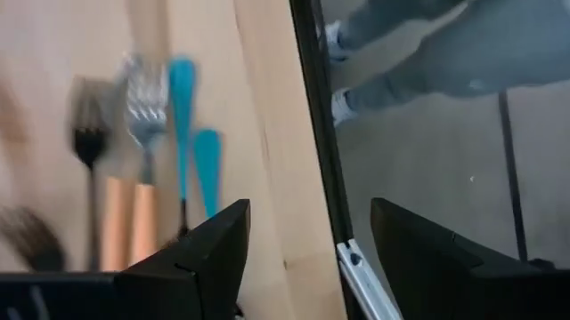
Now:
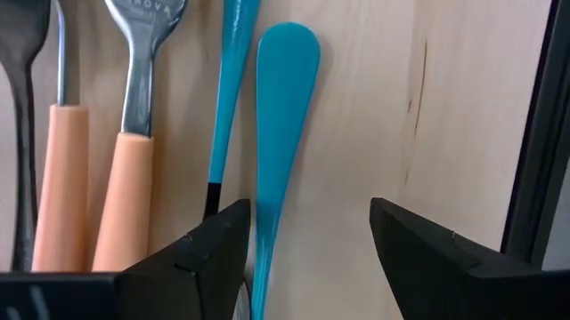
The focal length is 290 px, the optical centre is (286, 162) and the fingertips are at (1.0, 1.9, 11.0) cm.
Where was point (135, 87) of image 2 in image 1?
[143, 164]
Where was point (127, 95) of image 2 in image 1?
[140, 168]
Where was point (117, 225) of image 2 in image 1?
[141, 230]
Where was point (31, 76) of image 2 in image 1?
[95, 168]
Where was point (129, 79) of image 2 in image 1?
[141, 161]
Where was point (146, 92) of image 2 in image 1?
[148, 165]
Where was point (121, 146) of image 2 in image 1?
[138, 191]
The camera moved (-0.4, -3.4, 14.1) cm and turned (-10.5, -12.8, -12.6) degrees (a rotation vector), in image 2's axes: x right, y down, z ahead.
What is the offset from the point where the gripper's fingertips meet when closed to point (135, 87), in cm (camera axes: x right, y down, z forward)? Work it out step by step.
In image 1: (143, 164)
Lens distortion: small
Without the rotation = (143, 164) rotated by (10.5, 12.8, 12.6) degrees = (222, 90)
Shift in x = 222 - 135 = 87 px
Pixels from centre = 222 - 286 = -64 px
Depth = (focal length * move right - pixels from centre * move ahead) / shift = (290 * (-0.4) - (-64) * 14.1) / 87 = (-116 - (-902.4)) / 87 = 786.4 / 87 = 9.0 cm
Right of the camera = (x - centre x) * depth / focal length = (135 - 286) * 9.0 / 290 = -4.7 cm
Down from the camera = (y - centre y) * depth / focal length = (87 - 162) * 9.0 / 290 = -2.3 cm
Offset = (right, down, depth) - fingertips = (-4.7, -2.3, 9.0) - (1.0, 1.9, 11.0) = (-5.7, -4.2, -2.0) cm
Between the fingers? no
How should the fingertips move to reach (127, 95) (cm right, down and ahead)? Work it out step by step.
In image 1: (140, 168)
Lens distortion: small
Without the rotation = (140, 168) rotated by (10.5, 12.8, 12.6) degrees = (219, 93)
Shift in x = 219 - 127 = 92 px
Pixels from centre = 219 - 286 = -67 px
Depth = (focal length * move right - pixels from centre * move ahead) / shift = (290 * (-0.4) - (-67) * 14.1) / 92 = (-116 - (-944.7)) / 92 = 828.7 / 92 = 9.0 cm
Right of the camera = (x - centre x) * depth / focal length = (127 - 286) * 9.0 / 290 = -4.9 cm
Down from the camera = (y - centre y) * depth / focal length = (95 - 162) * 9.0 / 290 = -2.1 cm
Offset = (right, down, depth) - fingertips = (-4.9, -2.1, 9.0) - (1.0, 1.9, 11.0) = (-5.9, -4.0, -2.0) cm
Between the fingers? no
